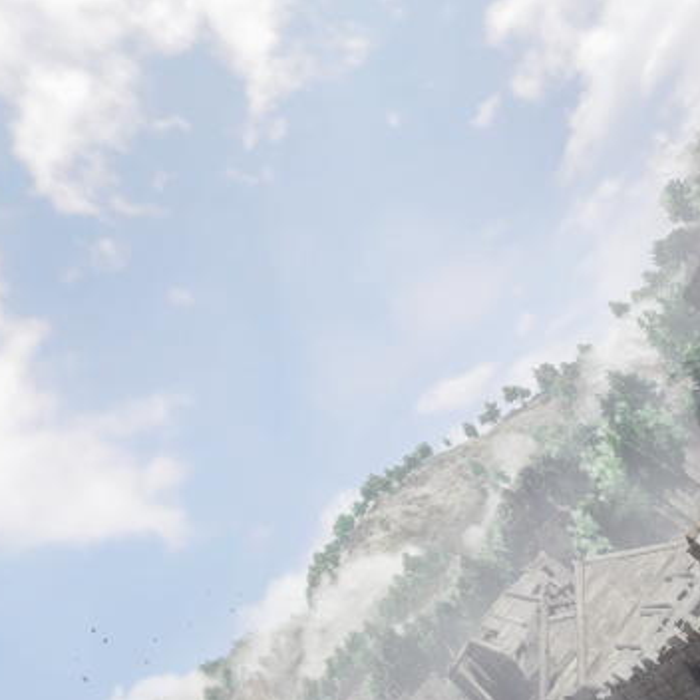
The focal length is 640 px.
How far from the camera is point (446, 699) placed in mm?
75351

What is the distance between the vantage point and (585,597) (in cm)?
3036

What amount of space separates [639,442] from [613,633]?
16212mm

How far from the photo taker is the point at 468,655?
53.3 m

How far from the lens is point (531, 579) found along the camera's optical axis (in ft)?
167

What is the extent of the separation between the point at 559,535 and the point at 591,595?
43918 mm

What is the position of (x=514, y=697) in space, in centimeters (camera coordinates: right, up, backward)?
(1244, -2640, -5005)

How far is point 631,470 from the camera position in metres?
42.2

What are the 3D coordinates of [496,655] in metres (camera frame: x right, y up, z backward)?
(10.45, -21.90, -47.06)

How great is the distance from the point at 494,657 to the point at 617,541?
507 inches

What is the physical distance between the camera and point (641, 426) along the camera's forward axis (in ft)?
135

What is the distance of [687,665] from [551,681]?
79.0 feet

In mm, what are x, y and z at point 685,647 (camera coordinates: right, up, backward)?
(7713, -6841, -15294)

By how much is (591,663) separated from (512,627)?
19.3 metres

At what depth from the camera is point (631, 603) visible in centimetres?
3014

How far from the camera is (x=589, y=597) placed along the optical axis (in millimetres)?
30348

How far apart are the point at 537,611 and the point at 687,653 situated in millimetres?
26557

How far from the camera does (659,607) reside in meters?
28.4
